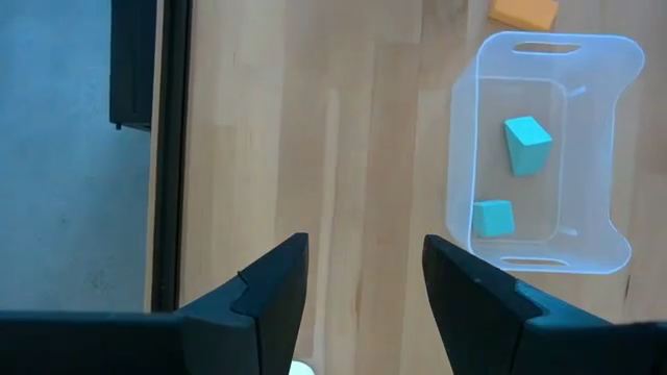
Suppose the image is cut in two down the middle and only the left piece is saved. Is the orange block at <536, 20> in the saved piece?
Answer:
no
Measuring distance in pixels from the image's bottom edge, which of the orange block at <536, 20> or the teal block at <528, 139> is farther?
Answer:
the orange block
